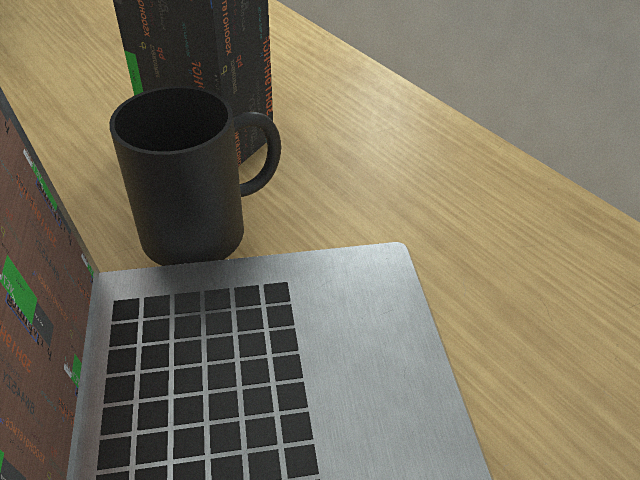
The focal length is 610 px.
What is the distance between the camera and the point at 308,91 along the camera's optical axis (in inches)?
23.15

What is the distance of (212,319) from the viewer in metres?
0.375

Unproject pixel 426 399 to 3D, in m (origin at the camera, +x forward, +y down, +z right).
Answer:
(0.340, 0.089, 0.060)

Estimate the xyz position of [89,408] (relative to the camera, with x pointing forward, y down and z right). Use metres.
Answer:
(0.332, 0.092, -0.126)

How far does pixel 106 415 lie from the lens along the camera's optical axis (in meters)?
0.328

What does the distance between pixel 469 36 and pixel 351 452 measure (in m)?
0.672

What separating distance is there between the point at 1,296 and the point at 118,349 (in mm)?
104

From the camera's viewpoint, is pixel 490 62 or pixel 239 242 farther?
pixel 490 62

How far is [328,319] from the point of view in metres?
0.378

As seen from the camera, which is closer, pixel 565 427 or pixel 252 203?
pixel 565 427

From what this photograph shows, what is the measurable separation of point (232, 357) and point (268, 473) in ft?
0.242

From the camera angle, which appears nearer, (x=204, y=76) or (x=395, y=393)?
(x=395, y=393)

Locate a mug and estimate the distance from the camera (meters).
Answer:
[189, 182], 0.368 meters

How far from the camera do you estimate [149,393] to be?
338 mm

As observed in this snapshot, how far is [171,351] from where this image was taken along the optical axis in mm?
359

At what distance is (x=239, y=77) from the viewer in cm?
45.4

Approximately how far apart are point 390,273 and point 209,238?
124 mm

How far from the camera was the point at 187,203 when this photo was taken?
37.9 centimetres
